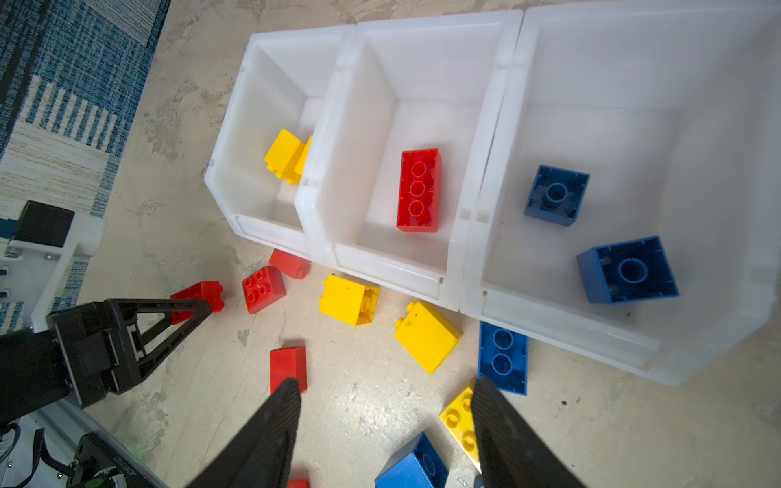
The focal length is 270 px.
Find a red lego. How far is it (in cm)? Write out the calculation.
Position in the image: (416, 216)
Edges: (399, 188), (440, 191)
Span in pixels = sqrt((440 - 399)^2 + (191 - 188)^2) = 41 px
True span ≈ 3.5 cm
Distance = focal length * true span / span in pixels = 270 * 3.5 / 41 = 23.0 cm
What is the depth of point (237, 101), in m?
0.260
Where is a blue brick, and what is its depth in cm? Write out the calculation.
Position in the image: (502, 364)
Edges: (479, 357), (527, 360)
Span in pixels = sqrt((527 - 479)^2 + (360 - 357)^2) = 48 px
True span ≈ 3.3 cm
Distance = focal length * true span / span in pixels = 270 * 3.3 / 48 = 18.6 cm
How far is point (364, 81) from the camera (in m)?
0.223
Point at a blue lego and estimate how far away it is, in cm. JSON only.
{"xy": [625, 270], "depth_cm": 16.5}
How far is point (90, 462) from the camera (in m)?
0.355
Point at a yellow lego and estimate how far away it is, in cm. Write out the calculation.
Position in the image: (427, 334)
Edges: (408, 351), (442, 316)
Span in pixels = sqrt((442 - 408)^2 + (351 - 316)^2) = 49 px
True span ≈ 3.6 cm
Distance = focal length * true span / span in pixels = 270 * 3.6 / 49 = 19.8 cm
